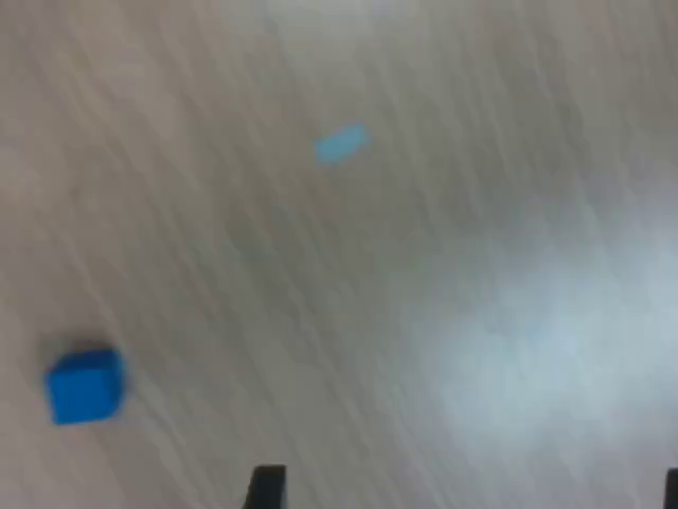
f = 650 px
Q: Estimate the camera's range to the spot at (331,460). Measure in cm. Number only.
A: 33.4
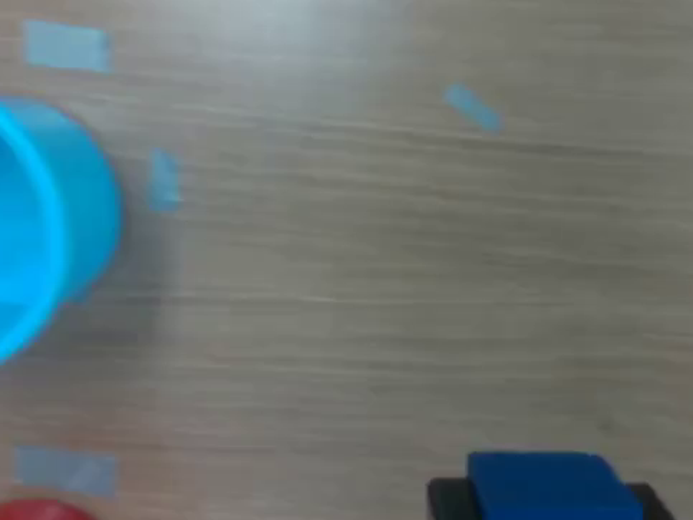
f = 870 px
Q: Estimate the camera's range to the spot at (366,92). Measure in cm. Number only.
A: 33.9
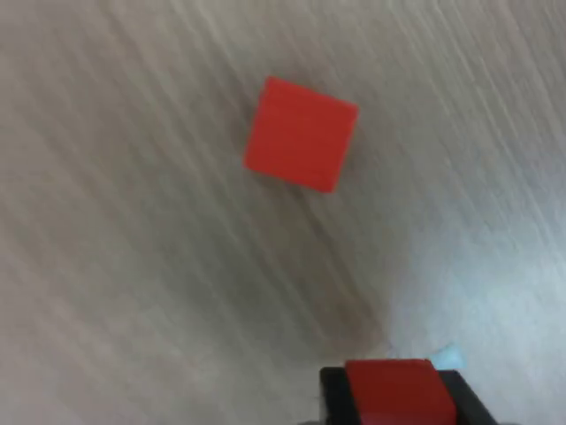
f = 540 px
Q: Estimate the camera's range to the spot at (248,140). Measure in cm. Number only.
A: 16.7
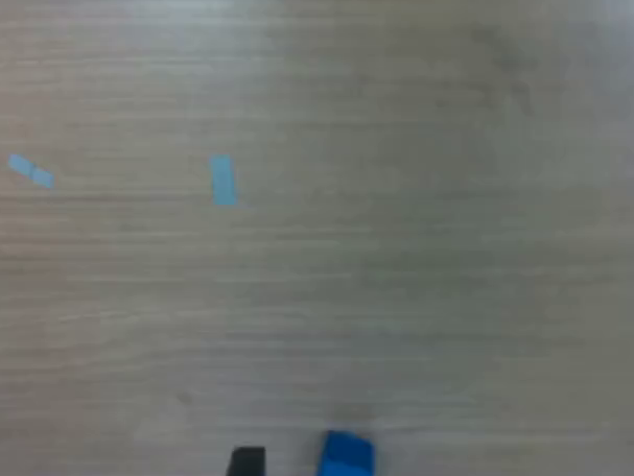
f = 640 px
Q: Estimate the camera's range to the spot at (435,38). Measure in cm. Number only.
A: 27.8
